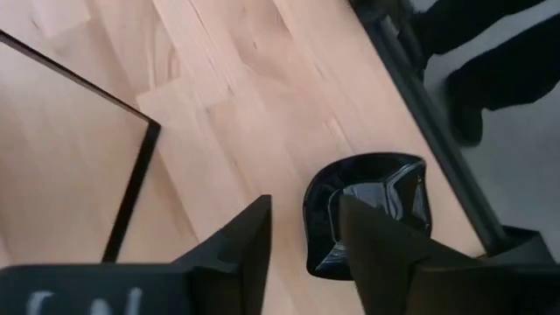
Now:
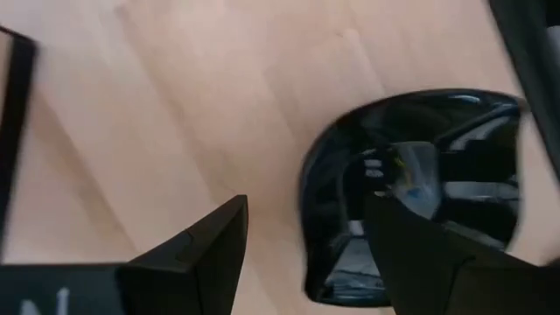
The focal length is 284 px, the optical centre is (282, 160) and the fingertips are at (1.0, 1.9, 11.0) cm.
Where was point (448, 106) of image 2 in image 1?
[389, 161]
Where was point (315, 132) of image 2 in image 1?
[312, 176]
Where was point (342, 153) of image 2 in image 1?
[327, 186]
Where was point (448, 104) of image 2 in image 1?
[389, 160]
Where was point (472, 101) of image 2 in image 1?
[402, 159]
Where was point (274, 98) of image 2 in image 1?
[289, 157]
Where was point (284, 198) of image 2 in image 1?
[296, 218]
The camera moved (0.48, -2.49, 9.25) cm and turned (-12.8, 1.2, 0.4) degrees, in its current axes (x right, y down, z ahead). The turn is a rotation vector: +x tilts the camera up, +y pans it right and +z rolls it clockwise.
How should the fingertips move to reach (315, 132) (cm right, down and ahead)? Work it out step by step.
Match in image 1: (312, 176)
Lens distortion: small
Corrected for the turn = (312, 176) rotated by (12.8, -1.2, -0.4) degrees = (306, 112)
Parallax in y = 112 - 132 = -20 px
Pixels from centre = 112 - 160 = -48 px
Depth = (focal length · move down - pixels from centre · move ahead) / parallax = (284 · (-2.49) - (-48) · 9.25) / (-20) = (-707.16 - (-444)) / (-20) = -263.16 / (-20) = 13.2 cm
Right of the camera = (x - centre x) · depth / focal length = (315 - 282) · 13.2 / 284 = 1.5 cm
Down from the camera = (y - centre y) · depth / focal length = (132 - 160) · 13.2 / 284 = -1.3 cm
Offset = (right, down, depth) - fingertips = (1.5, -1.3, 13.2) - (1.0, 1.9, 11.0) = (0.5, -3.2, 2.2) cm
Would closing now pinch that exact spot? no
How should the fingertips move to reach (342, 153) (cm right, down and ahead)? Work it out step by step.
Match in image 1: (327, 186)
Lens distortion: small
Corrected for the turn = (327, 186) rotated by (12.8, -1.2, -0.4) degrees = (321, 122)
Parallax in y = 122 - 153 = -31 px
Pixels from centre = 122 - 160 = -38 px
Depth = (focal length · move down - pixels from centre · move ahead) / parallax = (284 · (-2.49) - (-38) · 9.25) / (-31) = (-707.16 - (-351.5)) / (-31) = -355.66 / (-31) = 11.5 cm
Right of the camera = (x - centre x) · depth / focal length = (342 - 282) · 11.5 / 284 = 2.4 cm
Down from the camera = (y - centre y) · depth / focal length = (153 - 160) · 11.5 / 284 = -0.3 cm
Offset = (right, down, depth) - fingertips = (2.4, -0.3, 11.5) - (1.0, 1.9, 11.0) = (1.4, -2.2, 0.5) cm
Would closing now pinch that exact spot? no
